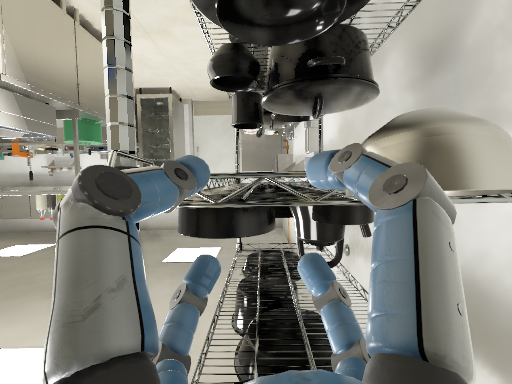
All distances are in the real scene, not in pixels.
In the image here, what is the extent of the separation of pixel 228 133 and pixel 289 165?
2074 millimetres

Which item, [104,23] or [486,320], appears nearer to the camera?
[104,23]

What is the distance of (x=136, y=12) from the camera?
2.359m

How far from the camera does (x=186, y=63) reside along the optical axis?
341.3 centimetres

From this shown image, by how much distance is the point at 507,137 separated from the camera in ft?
0.444

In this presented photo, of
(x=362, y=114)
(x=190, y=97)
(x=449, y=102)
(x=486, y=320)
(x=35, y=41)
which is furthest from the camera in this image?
(x=190, y=97)

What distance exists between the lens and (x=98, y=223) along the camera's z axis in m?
0.054

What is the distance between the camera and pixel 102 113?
260.7 cm

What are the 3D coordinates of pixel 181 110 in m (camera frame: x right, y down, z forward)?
(-1.359, -1.486, 4.734)

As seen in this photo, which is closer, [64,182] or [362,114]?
[362,114]

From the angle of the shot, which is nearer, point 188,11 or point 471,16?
point 471,16

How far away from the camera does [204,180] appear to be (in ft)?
0.341

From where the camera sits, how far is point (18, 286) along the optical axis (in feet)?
7.945

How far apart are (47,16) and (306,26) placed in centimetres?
245.2

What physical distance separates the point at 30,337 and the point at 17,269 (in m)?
1.795

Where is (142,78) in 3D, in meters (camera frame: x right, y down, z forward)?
(-1.699, -1.699, 3.885)

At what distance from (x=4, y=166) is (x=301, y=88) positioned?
6.646m

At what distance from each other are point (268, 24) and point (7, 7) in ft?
7.052

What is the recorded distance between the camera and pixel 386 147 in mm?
150

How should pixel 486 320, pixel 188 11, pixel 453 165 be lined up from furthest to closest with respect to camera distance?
pixel 188 11 → pixel 486 320 → pixel 453 165

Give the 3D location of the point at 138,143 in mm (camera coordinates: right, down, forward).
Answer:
(-1979, -817, 4373)

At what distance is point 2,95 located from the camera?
5.446 ft
